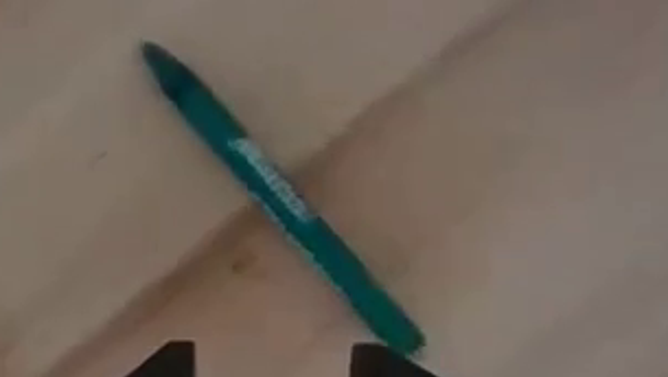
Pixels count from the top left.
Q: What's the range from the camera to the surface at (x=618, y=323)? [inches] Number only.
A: 7.1
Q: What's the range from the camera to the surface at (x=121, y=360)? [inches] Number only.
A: 6.2
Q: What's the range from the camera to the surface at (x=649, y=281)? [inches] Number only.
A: 7.1
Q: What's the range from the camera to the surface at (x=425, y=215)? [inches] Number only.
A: 6.6
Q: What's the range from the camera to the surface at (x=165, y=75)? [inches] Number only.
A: 6.0
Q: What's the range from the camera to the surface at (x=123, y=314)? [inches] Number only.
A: 6.2
